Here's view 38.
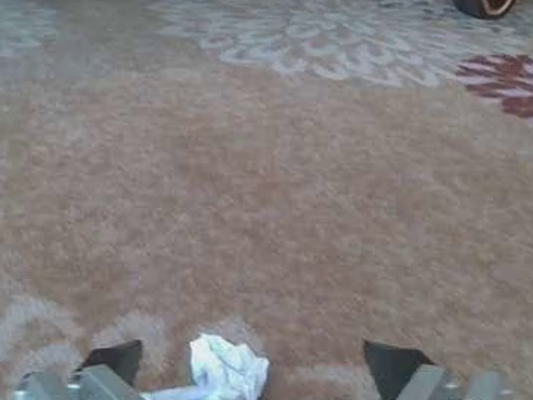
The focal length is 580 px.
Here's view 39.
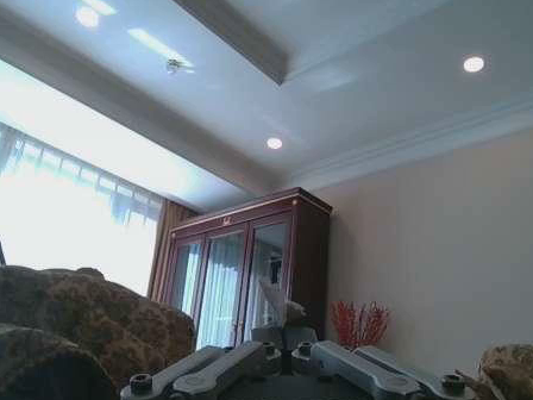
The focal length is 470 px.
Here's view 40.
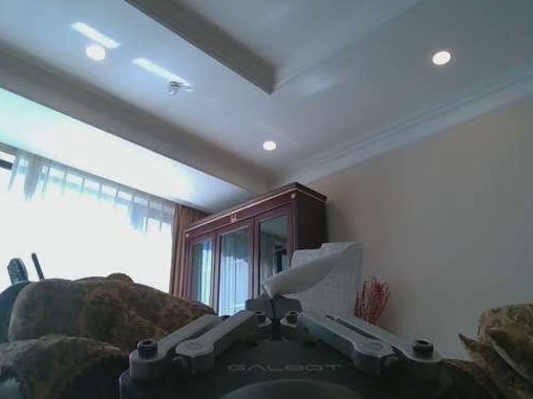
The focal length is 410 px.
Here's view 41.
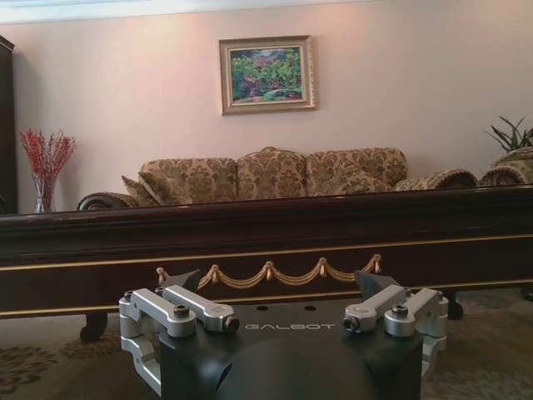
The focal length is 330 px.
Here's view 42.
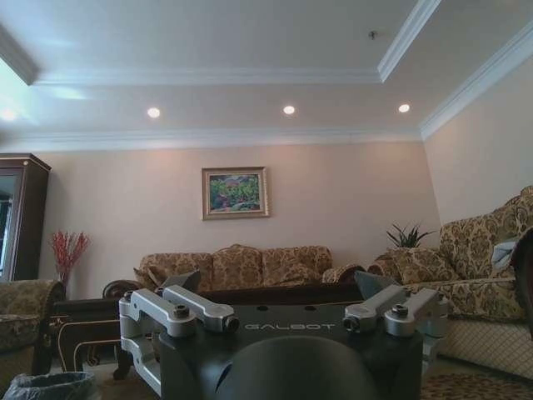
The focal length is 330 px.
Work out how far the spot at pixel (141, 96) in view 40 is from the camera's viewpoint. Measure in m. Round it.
2.89 meters
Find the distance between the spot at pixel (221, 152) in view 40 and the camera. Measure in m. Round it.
3.58 meters
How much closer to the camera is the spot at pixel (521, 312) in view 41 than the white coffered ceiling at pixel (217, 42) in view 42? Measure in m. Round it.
1.43 meters
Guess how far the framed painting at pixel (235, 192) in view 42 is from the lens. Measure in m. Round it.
3.74 meters
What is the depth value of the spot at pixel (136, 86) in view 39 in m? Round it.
3.07 meters
